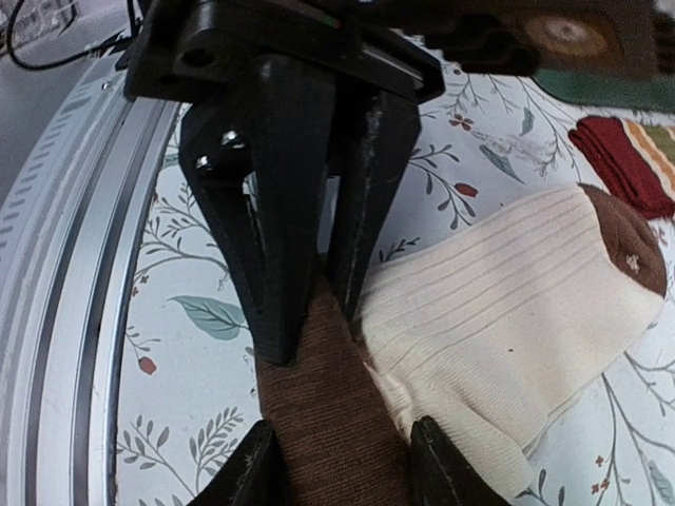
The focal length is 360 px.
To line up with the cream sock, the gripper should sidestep right.
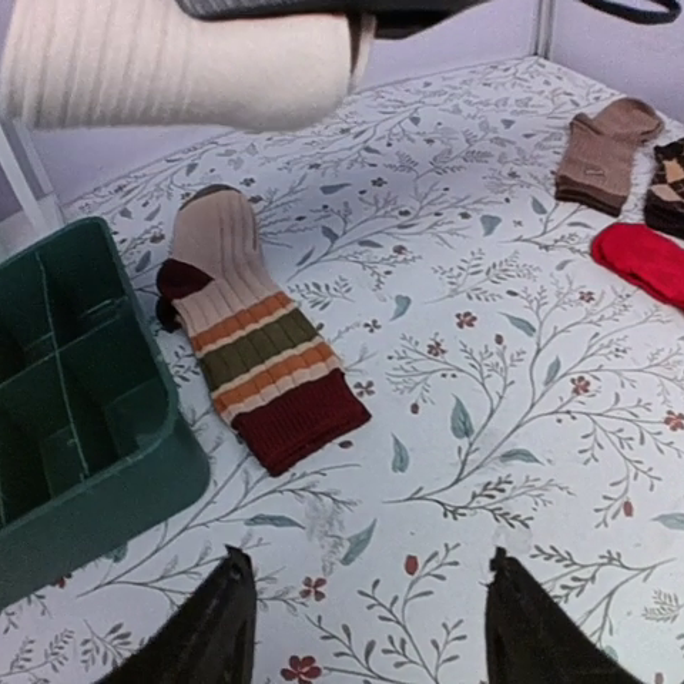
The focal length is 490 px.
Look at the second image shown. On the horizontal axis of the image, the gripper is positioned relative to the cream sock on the right.
